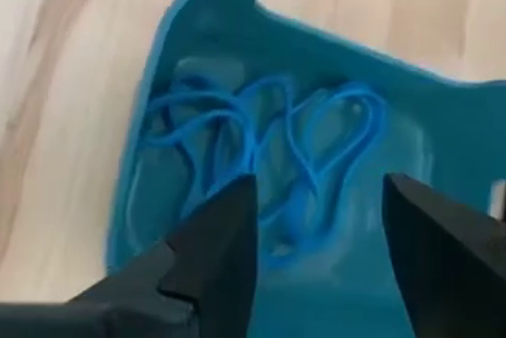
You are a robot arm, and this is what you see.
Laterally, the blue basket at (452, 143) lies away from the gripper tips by 6.8 centimetres to the right.
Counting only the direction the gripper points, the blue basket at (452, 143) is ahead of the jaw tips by 10.5 centimetres.
